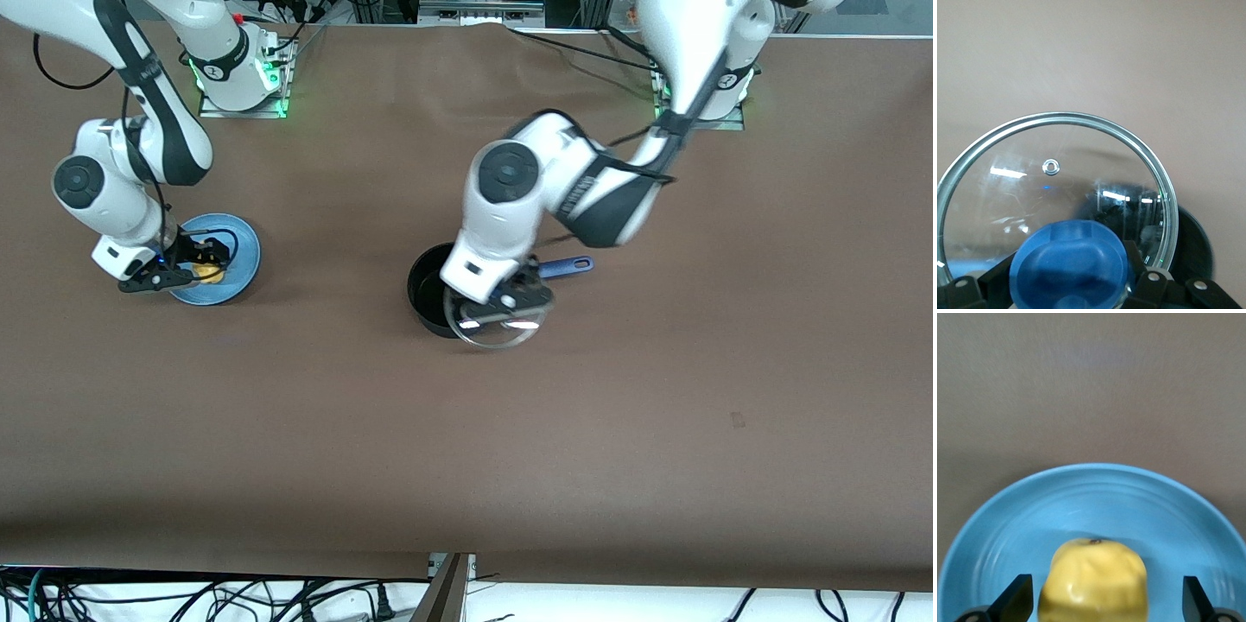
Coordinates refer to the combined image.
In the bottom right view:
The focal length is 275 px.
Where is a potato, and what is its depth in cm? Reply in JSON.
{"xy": [1094, 597], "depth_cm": 13.9}
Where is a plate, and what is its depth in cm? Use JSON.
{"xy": [1112, 501], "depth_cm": 17.3}
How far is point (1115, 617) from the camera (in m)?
0.14
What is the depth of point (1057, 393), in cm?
16.6
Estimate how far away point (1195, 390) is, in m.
0.17
